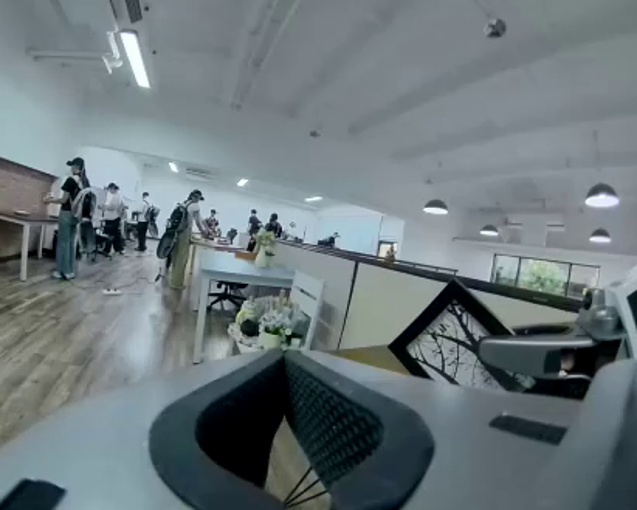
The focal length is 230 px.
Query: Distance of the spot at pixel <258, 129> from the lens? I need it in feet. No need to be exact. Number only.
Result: 13
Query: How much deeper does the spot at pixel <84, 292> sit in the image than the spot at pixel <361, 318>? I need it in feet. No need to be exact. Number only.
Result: 2
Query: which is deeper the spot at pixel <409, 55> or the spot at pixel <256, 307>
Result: spot at pixel <409, 55>
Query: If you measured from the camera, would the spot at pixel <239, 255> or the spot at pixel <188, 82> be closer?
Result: spot at pixel <239, 255>
